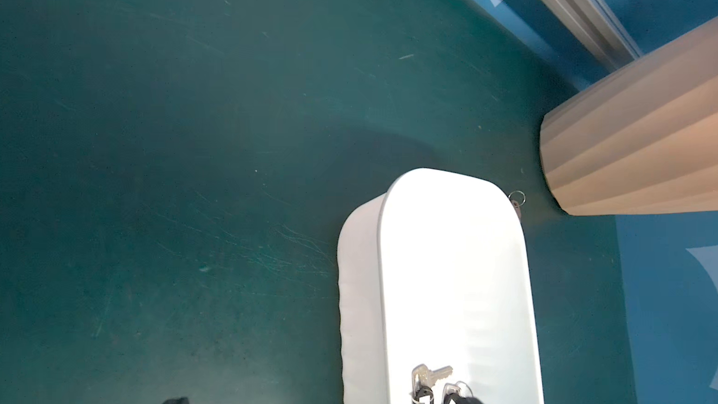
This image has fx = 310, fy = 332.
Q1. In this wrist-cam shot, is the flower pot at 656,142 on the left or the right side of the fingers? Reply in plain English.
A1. In this image, the flower pot at 656,142 sits on the gripper's right.

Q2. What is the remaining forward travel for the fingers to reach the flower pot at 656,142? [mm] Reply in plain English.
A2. To be level with the flower pot at 656,142, the gripper must still advance 250 millimetres.

